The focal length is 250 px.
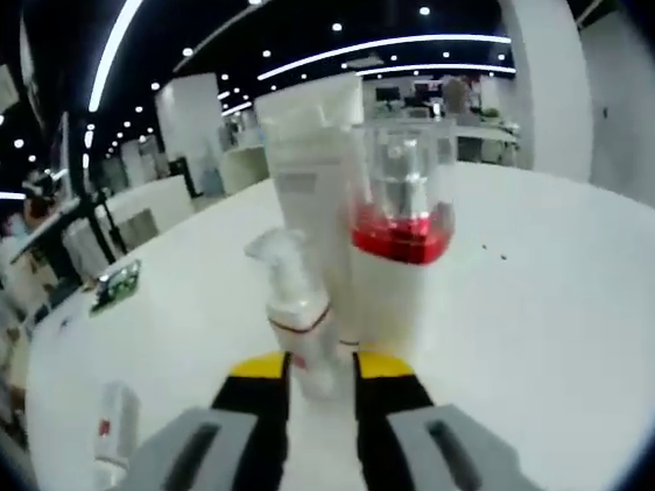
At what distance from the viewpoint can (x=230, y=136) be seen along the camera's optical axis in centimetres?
339.8

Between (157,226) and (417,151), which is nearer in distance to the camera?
(417,151)

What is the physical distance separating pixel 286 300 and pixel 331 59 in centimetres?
617.1

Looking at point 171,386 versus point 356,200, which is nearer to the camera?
point 356,200

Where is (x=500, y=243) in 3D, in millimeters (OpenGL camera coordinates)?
(235, 2, -272)

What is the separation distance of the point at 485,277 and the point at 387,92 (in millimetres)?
5607

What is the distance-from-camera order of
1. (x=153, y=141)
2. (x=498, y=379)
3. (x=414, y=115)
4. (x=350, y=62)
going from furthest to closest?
(x=350, y=62) > (x=153, y=141) > (x=414, y=115) > (x=498, y=379)

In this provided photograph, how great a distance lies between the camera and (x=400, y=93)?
4.423 meters

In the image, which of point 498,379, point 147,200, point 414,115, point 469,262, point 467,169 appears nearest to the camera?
point 498,379

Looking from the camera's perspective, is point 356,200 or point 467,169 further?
point 467,169

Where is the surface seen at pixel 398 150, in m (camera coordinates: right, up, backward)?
(0.024, 0.032, -0.077)

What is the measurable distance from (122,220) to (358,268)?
2013 mm

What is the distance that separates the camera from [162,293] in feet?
0.957

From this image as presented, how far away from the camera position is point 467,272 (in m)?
0.238

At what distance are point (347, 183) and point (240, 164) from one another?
3778 millimetres

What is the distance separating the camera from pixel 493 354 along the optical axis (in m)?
0.146

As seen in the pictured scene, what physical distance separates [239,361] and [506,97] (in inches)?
231.05

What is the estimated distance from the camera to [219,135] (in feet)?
10.851

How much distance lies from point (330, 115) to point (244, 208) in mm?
519

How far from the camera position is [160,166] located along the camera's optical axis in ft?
13.698

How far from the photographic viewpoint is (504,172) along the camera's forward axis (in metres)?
0.562

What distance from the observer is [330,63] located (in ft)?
14.918

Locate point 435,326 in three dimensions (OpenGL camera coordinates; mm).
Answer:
(93, -70, -188)
